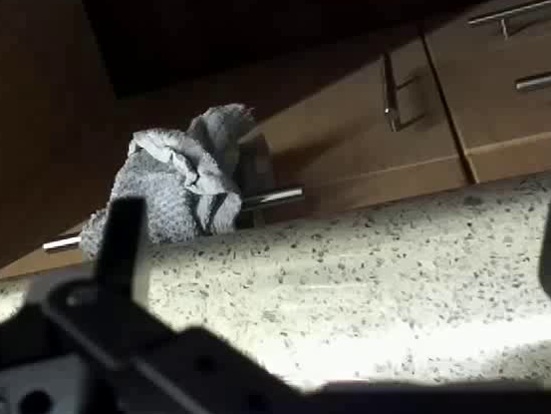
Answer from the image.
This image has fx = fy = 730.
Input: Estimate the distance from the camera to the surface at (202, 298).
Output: 17.5 inches
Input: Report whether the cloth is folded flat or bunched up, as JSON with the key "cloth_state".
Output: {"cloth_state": "bunched up"}
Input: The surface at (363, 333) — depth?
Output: 17.3 inches
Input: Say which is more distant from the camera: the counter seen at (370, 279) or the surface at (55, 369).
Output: the counter seen at (370, 279)
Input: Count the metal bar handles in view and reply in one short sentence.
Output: There are four metal bar handles in view.
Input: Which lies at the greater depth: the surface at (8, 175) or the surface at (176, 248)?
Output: the surface at (8, 175)
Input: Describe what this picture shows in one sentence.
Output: A grey towel hangs over a metal handle on wooden cabinetry beside a pale speckled counter, with part of a black gripper in the foreground.
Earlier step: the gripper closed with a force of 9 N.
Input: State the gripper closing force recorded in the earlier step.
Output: 9 N
